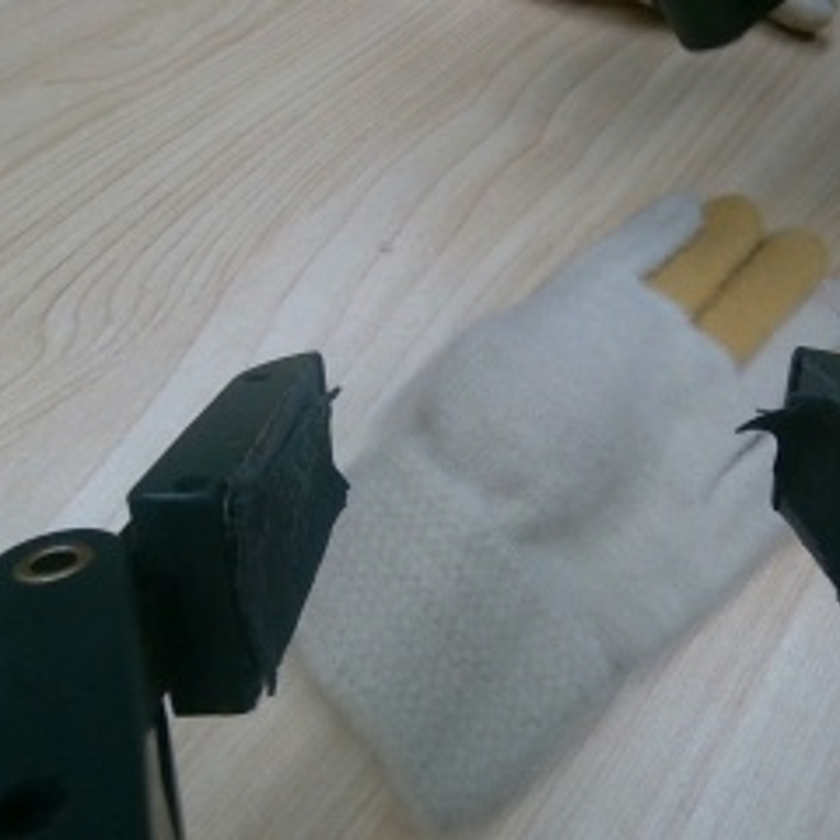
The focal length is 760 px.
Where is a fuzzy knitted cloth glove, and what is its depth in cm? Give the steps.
Location: (554, 526)
Opposite edges: (445, 351), (698, 622)
Size in the image = √((698 - 445)² + (622 - 351)²) = 371 px
Physical size ≈ 9.0 cm
Distance = focal length × physical size / size in the image = 760 × 9.0 / 371 = 18.4 cm
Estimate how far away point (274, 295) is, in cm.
21.4
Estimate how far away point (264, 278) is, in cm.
21.6
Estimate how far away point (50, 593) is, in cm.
6.7
